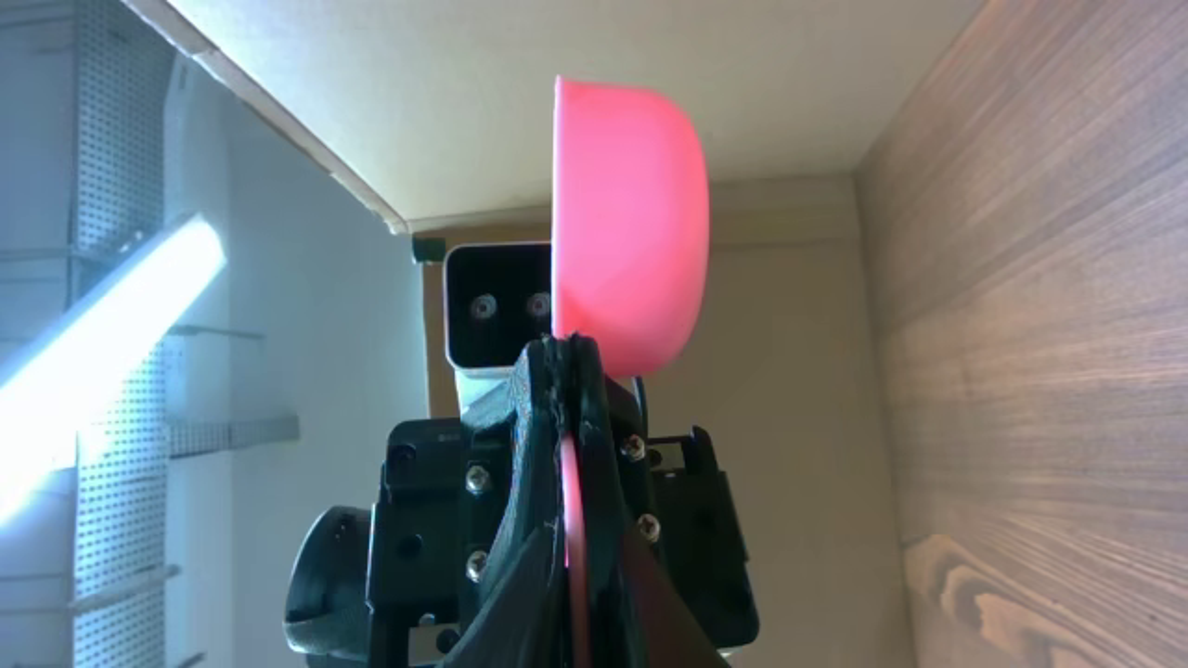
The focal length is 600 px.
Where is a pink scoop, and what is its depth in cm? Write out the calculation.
Location: (628, 164)
Edges: (627, 376), (633, 88)
Size in pixels = √((633 - 627)² + (376 - 88)²) = 288 px
Actual size ≈ 6.2 cm
Depth = focal length · actual size / size in pixels = 600 · 6.2 / 288 = 12.9 cm
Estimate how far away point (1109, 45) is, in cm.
43.4
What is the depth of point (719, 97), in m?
0.707
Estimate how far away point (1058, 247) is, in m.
0.502
